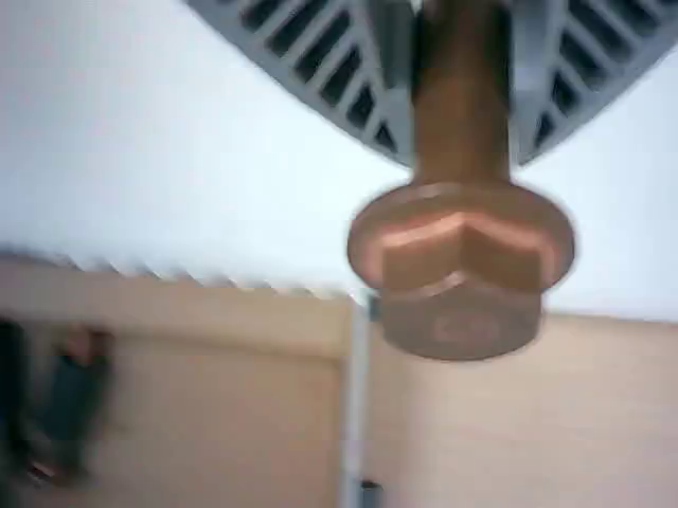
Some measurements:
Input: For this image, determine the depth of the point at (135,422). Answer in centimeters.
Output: 34.4
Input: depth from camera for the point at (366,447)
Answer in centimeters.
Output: 34.0
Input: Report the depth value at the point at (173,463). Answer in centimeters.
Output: 33.4
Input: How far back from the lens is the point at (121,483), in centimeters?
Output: 32.9
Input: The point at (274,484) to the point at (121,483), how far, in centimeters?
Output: 10.5
